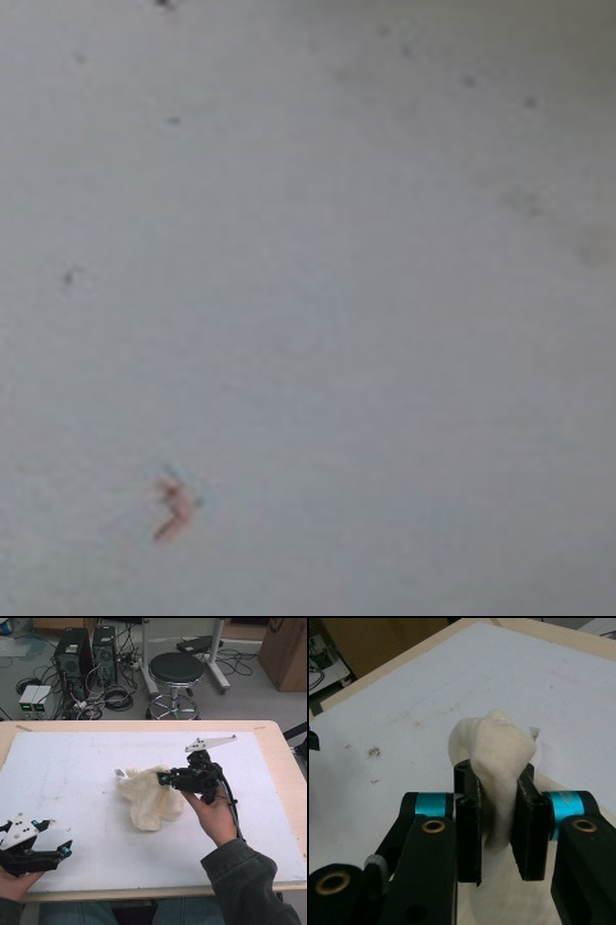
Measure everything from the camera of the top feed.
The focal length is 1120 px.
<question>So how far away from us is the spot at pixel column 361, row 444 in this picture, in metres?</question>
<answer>0.182 m</answer>
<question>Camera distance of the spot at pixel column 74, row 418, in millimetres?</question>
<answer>186 mm</answer>
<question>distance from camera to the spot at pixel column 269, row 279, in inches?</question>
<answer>8.1 in</answer>
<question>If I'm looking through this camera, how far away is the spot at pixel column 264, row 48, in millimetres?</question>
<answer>253 mm</answer>
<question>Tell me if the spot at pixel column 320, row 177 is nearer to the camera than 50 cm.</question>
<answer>yes</answer>
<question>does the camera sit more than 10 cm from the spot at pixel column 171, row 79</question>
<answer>yes</answer>
